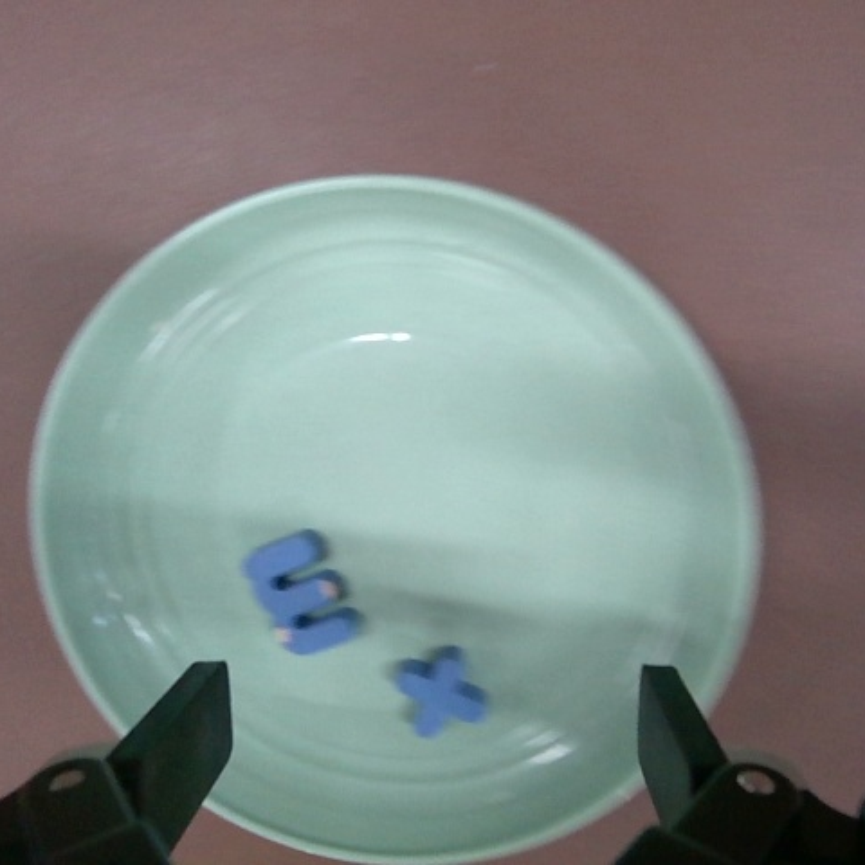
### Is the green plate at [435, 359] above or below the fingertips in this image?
above

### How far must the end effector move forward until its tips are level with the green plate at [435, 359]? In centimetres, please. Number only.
4.3

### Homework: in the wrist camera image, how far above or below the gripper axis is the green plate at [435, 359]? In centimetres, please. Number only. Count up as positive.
8.2

